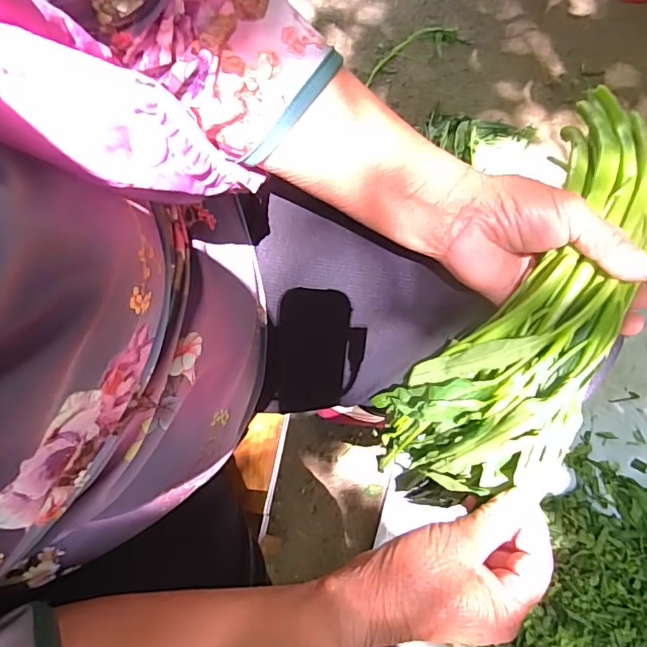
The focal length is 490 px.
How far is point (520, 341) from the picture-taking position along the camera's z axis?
0.275 meters

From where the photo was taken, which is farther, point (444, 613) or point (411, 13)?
point (411, 13)

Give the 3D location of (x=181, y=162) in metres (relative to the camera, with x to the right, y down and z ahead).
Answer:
(-0.049, -0.056, 0.175)

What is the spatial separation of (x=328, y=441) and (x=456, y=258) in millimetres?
503

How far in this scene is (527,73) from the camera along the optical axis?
2.998 ft

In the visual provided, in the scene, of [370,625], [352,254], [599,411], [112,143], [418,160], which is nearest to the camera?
[112,143]

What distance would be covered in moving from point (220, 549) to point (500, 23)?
3.419 feet

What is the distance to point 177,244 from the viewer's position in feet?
0.851

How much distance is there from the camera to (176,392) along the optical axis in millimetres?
249

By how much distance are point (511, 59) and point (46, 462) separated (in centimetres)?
104.3

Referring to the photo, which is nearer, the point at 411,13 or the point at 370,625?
the point at 370,625

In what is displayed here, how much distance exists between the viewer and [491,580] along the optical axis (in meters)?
0.256

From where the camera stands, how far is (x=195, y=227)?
0.901 feet

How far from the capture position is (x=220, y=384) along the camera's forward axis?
0.280 metres

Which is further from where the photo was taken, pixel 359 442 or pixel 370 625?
pixel 359 442

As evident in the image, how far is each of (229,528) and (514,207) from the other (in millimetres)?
299

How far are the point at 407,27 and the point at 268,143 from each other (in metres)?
0.867

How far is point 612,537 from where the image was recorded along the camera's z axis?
2.068ft

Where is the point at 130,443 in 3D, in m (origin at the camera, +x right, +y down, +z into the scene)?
(-0.090, 0.056, 0.234)

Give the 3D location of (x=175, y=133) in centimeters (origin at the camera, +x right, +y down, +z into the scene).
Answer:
(-4.9, -6.4, 16.9)

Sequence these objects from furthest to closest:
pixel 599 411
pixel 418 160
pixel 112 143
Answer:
1. pixel 599 411
2. pixel 418 160
3. pixel 112 143

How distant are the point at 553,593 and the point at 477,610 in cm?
47.7

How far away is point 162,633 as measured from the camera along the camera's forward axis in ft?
0.768
